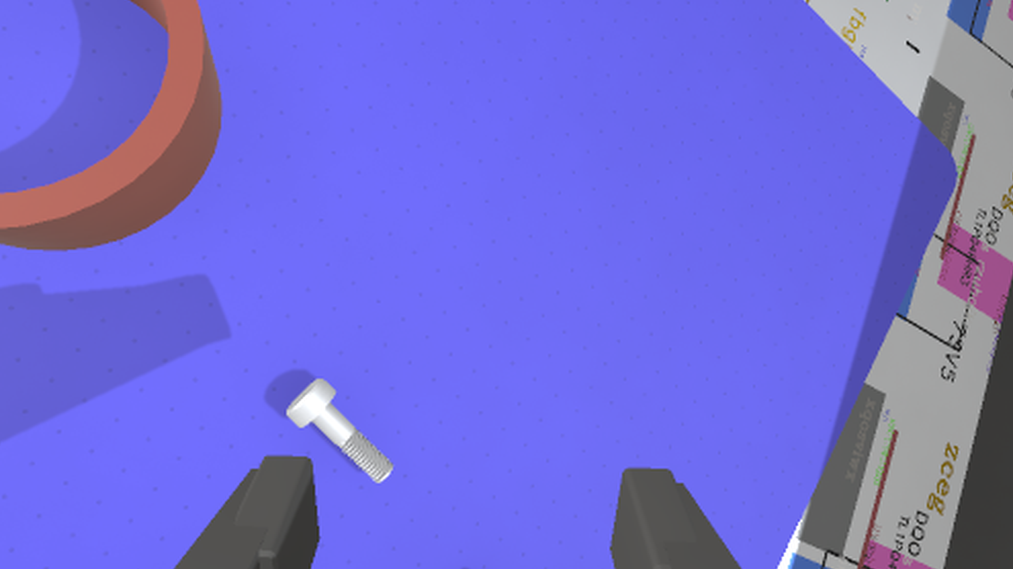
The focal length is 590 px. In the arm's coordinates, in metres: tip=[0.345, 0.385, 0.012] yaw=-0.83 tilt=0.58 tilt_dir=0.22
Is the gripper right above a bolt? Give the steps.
Bolt: at (338, 428)
Spot straight below the gripper: (369, 402)
Offset right in the image ≈ -0.010 m
Offset up in the image ≈ -0.006 m
Image right, in the arm's axes = (cos(yaw), sin(yaw)) = (cos(-0.83), sin(-0.83)) = (0.675, -0.738)
Image up, in the arm's axes = (-sin(yaw), cos(yaw)) = (0.738, 0.675)
Move = offset right × image right + offset up × image up = -0.010 × (0.675, -0.738) + (-0.006) × (0.738, 0.675) = (-0.011, 0.003) m
Target = tip + move = (0.345, 0.385) + (-0.011, 0.003) = (0.334, 0.388) m
Distance to move = √((-0.011)² + 0.003²) = 0.011 m
Lined up (within 0.02 m)? 0.011 < 0.02, so yes
